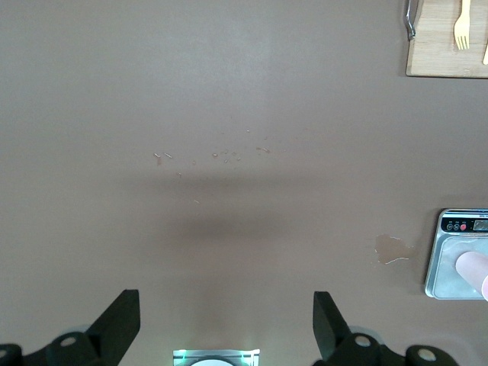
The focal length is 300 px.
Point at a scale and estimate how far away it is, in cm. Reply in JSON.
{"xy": [461, 232], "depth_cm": 60.0}
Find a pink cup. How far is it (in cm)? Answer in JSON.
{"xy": [471, 264], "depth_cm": 56.2}
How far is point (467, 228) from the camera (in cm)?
60.0
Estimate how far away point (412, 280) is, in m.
0.648
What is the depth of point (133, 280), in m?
0.611
